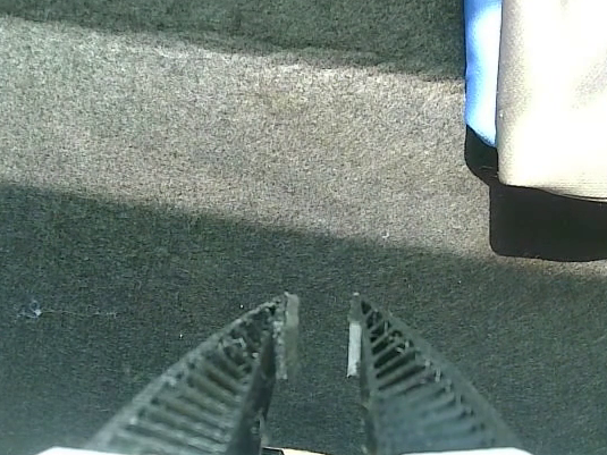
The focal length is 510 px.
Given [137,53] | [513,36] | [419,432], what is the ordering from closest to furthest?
[419,432] < [513,36] < [137,53]

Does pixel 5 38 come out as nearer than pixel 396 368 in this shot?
No

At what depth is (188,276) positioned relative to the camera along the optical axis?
0.895ft

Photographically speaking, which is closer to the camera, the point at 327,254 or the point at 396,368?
the point at 396,368

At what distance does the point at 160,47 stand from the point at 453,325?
204 mm

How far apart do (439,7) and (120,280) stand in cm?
21.1

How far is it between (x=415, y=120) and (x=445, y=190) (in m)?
0.038

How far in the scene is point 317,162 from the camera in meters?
0.260

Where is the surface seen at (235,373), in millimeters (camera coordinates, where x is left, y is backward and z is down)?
(14, -104, 29)

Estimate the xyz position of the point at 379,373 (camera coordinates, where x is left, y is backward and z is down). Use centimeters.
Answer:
(-1.5, -10.4, 3.0)

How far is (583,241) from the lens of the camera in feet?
0.855

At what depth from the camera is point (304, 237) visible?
26.7 cm

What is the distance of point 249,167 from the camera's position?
26.2cm

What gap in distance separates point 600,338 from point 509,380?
51 mm

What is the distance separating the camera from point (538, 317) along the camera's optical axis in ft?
0.879

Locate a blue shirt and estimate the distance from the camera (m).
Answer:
[480,58], 0.214 m

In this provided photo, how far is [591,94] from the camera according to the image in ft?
0.607

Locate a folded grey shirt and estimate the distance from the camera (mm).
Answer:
(588, 79), 185 mm

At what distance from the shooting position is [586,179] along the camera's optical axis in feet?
0.615
